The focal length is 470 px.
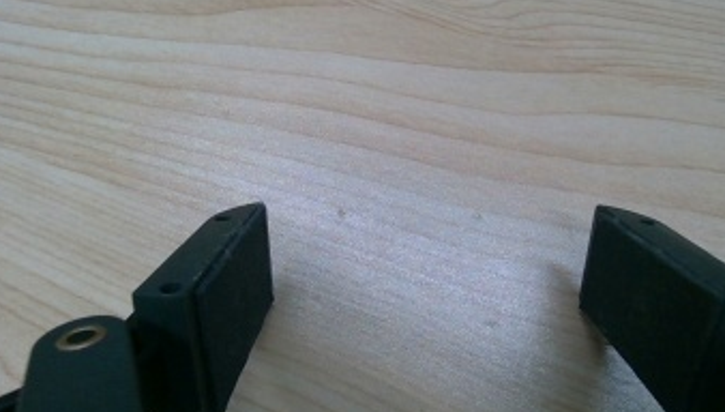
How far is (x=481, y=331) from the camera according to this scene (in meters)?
0.12

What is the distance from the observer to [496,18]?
177mm

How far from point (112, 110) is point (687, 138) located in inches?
7.79

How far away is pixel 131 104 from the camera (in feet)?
0.57

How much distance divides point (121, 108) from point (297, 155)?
6.9 cm

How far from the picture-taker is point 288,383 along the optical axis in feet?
0.40

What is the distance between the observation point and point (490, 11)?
179mm

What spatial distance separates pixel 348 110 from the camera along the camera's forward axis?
163 millimetres

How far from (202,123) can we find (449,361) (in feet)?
0.37

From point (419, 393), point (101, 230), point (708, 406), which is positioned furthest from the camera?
point (101, 230)

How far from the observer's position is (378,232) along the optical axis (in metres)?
0.14

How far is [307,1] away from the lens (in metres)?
0.19

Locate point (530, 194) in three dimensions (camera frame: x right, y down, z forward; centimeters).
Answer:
(5.3, -0.4, 14.3)

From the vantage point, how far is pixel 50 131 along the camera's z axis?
17.0 centimetres

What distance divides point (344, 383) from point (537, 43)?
5.35 inches

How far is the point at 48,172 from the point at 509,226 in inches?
6.01

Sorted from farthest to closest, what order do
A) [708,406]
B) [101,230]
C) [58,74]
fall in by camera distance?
[58,74] → [101,230] → [708,406]

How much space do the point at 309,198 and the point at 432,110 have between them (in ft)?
0.17

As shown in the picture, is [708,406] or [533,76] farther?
[533,76]

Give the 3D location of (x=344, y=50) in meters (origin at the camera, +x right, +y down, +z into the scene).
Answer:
(-0.006, -0.058, 0.176)

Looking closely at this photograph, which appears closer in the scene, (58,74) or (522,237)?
(522,237)

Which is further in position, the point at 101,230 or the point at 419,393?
the point at 101,230

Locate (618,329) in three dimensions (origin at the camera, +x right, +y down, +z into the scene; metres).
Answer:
(0.048, 0.023, 0.083)
